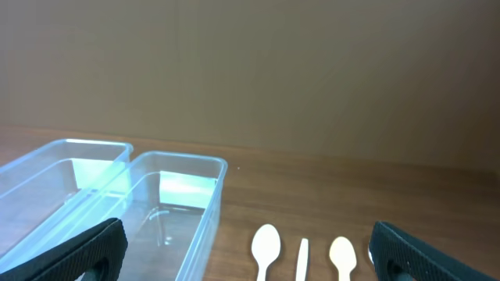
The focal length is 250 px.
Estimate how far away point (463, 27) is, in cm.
47.7
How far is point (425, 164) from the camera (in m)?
0.620
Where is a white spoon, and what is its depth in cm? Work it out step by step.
Position in the image: (266, 243)
Edge pixels: (252, 252), (279, 252)
Size in the image = 279 - 252 = 27 px
Actual size: about 3.5 cm
Depth = focal length * actual size / size in the image = 250 * 3.5 / 27 = 32.4 cm
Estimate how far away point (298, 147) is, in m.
0.638
